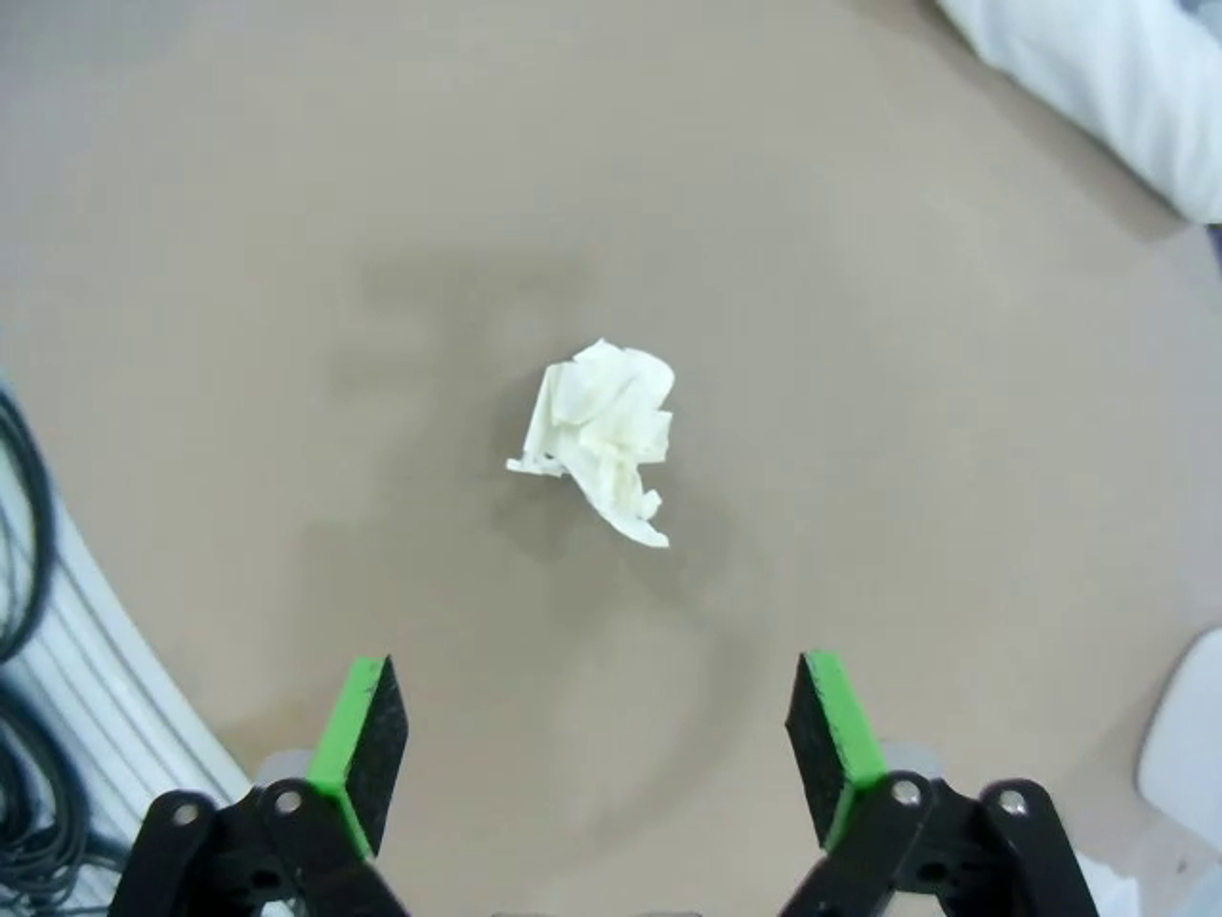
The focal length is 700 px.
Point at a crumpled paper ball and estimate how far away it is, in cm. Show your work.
Pixel: (602, 442)
Edge pixels: (588, 500), (650, 357)
Size in pixels = √((650 - 588)² + (500 - 357)²) = 156 px
True size ≈ 5.5 cm
Depth = focal length · true size / size in pixels = 700 · 5.5 / 156 = 24.7 cm
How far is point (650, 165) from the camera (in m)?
0.243
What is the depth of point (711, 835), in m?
0.286
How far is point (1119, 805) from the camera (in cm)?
34.1
